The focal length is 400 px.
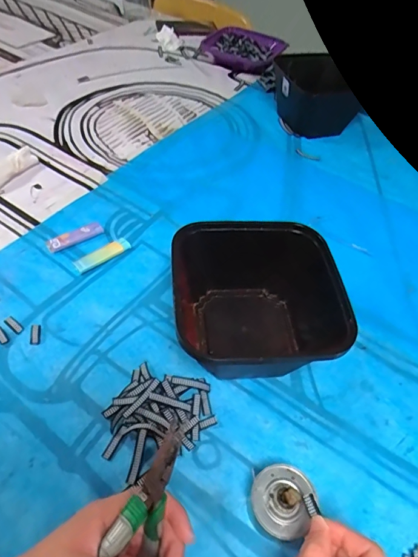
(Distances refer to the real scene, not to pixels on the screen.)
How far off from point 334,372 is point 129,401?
24.4cm

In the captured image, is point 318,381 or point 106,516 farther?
point 318,381

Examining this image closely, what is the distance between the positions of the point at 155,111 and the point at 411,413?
0.725 meters

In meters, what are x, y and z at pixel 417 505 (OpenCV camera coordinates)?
(0.207, 0.225, 0.402)

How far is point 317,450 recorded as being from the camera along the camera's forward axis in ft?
1.396

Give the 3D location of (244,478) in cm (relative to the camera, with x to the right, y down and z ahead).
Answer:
(3.5, 19.9, 40.2)

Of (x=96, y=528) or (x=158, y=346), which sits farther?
(x=158, y=346)

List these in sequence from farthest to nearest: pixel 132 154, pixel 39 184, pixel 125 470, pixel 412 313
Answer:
pixel 132 154 > pixel 39 184 > pixel 412 313 > pixel 125 470

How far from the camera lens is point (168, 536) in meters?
0.324

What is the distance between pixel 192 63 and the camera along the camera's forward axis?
1.043m

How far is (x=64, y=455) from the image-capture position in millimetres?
401

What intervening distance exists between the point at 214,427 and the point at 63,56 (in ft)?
3.298

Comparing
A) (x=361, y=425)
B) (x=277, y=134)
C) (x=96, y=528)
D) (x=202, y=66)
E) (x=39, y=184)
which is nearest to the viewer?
(x=96, y=528)

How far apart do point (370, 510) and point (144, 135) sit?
69.8 cm

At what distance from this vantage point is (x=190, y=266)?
0.511 m

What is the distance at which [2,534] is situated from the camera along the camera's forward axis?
35.6 cm

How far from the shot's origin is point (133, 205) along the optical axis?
0.648 meters

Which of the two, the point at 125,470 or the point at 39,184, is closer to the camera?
the point at 125,470

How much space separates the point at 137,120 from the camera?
817 millimetres

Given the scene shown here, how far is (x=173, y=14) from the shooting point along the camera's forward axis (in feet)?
4.173

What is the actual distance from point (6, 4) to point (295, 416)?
1511 mm

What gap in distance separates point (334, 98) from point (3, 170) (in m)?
0.617

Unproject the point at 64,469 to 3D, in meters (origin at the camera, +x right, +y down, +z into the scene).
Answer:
(-0.140, 0.186, 0.393)
